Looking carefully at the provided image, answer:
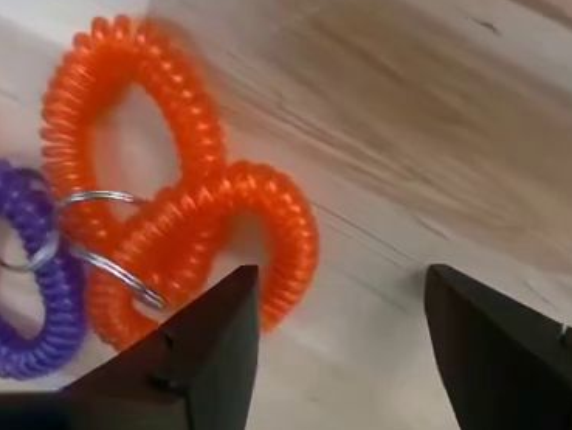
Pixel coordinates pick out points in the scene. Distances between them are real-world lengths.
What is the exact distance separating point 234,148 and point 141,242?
0.03m

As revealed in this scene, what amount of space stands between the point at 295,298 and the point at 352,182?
0.03m

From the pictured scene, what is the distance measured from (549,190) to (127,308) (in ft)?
0.31

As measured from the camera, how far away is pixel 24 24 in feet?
0.36

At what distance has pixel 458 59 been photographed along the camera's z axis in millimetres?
94

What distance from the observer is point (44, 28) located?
0.355 ft

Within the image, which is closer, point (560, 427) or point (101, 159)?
point (560, 427)

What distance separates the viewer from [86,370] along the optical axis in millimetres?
144

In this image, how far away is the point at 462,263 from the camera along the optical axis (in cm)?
11.0

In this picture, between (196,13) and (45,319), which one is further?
(45,319)

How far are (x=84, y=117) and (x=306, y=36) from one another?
0.05 metres

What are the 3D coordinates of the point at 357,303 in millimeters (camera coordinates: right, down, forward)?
(17, 21, 118)

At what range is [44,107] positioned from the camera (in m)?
0.11

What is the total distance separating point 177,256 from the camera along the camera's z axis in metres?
0.11

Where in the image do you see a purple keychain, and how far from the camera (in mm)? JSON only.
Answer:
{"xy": [2, 267], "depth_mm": 134}

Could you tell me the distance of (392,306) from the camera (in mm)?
117

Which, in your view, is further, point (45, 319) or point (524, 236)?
point (45, 319)

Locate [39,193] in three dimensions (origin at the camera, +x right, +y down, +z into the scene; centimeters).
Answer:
(-5.7, -0.5, 11.7)

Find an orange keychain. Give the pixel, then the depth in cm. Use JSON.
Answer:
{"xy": [211, 253], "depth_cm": 11.4}
